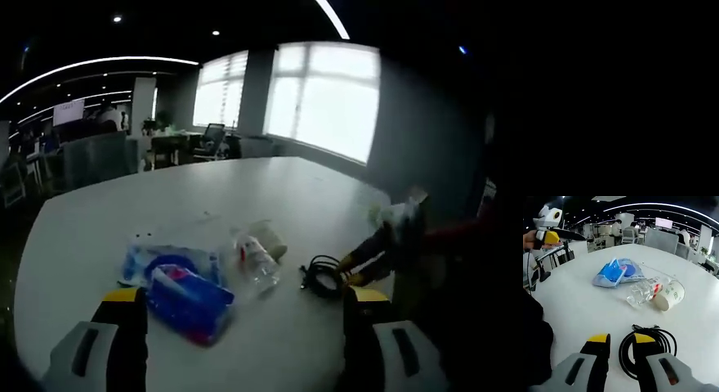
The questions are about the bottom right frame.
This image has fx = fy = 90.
farther from lens, the blue plastic wipes packet @ x=611, y=273 or the round white bench @ x=583, y=306 - the blue plastic wipes packet
the blue-and-white pouch @ x=629, y=269 z distance from camera - 38 cm
pixel x=621, y=281 depth - 32 cm
depth of the red label @ x=658, y=288 - 24 cm
farther object (pixel x=549, y=283 | pixel x=609, y=362) - pixel x=549, y=283
farther one between pixel x=618, y=239 and pixel x=588, y=300 - pixel x=618, y=239
